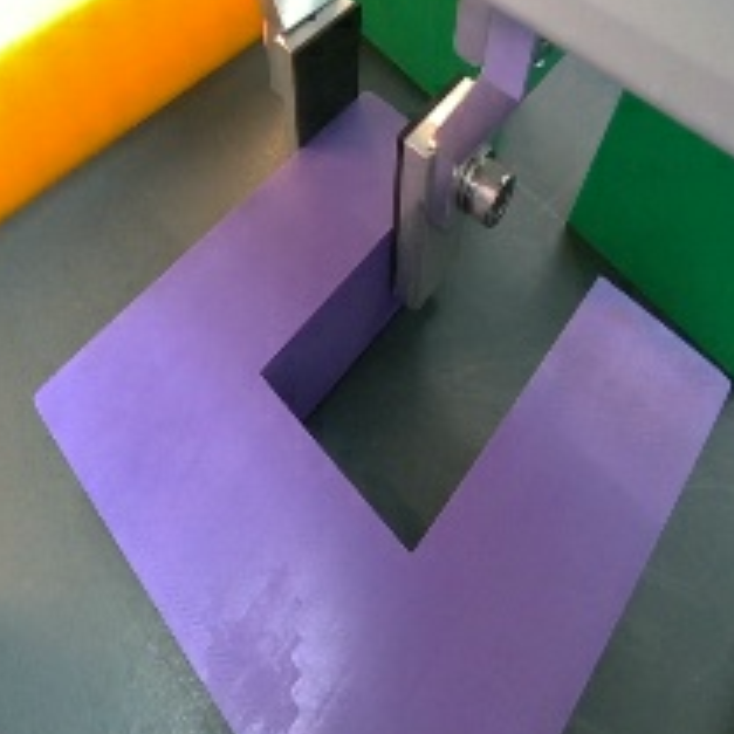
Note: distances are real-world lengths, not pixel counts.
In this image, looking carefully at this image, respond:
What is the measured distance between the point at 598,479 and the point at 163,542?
86 millimetres

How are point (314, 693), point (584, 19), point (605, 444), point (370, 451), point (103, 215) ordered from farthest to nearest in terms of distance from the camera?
point (103, 215) → point (370, 451) → point (605, 444) → point (314, 693) → point (584, 19)

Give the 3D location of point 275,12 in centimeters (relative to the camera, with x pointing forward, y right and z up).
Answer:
(12.9, -2.2, 6.5)

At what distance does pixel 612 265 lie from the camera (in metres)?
0.17

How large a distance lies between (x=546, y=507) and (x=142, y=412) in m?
0.08

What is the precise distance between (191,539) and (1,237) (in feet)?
0.34

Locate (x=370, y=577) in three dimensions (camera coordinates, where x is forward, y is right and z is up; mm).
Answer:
(102, 1, -29)

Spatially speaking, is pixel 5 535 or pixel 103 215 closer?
pixel 5 535

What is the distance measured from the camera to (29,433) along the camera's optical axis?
0.13 metres

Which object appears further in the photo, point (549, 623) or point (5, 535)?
point (5, 535)

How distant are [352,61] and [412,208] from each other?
0.141 ft

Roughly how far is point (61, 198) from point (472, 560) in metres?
0.14

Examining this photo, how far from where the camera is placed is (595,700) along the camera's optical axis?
0.12m

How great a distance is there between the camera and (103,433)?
113 millimetres

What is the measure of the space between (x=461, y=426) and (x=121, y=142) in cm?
12.7

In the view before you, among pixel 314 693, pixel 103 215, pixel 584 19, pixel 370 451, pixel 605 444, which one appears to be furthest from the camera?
pixel 103 215

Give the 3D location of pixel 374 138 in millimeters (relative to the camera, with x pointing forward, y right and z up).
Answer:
(151, 2, 48)

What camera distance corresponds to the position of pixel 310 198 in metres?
0.14

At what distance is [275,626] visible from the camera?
9.9 cm

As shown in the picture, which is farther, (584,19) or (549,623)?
(549,623)

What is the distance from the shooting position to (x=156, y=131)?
0.17m

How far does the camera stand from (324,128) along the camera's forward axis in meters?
0.15

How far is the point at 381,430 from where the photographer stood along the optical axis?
0.14 m
